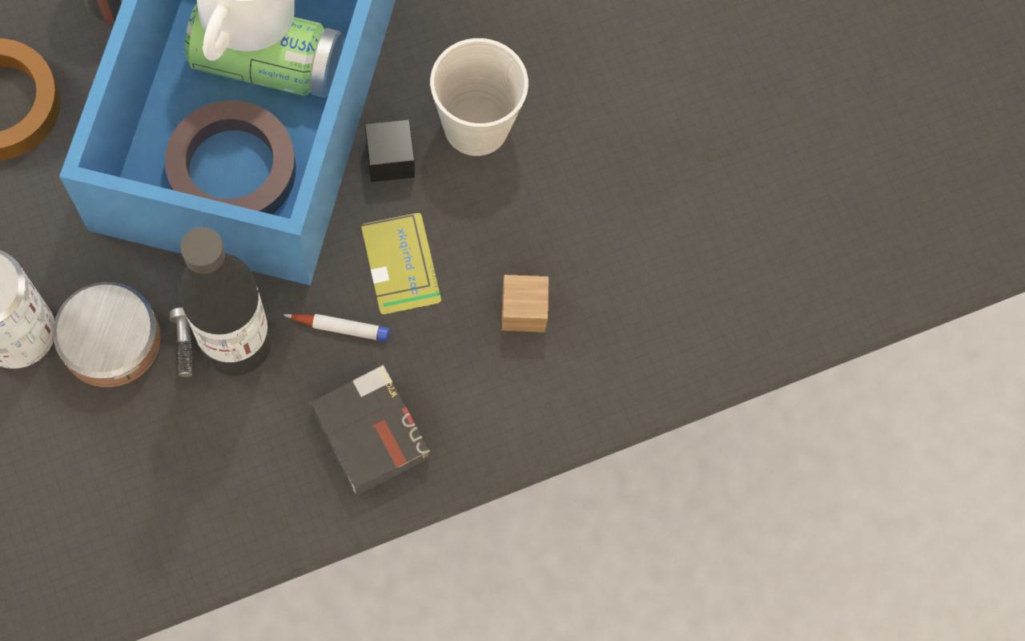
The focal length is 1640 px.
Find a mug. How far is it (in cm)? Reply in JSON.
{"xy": [243, 24], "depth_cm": 137.4}
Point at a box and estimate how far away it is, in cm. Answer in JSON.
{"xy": [370, 429], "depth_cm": 135.8}
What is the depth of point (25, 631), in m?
1.320
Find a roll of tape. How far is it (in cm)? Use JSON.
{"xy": [227, 121], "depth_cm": 144.4}
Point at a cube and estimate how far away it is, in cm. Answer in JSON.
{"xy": [524, 303], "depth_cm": 138.9}
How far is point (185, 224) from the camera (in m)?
1.353
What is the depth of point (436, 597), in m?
2.181
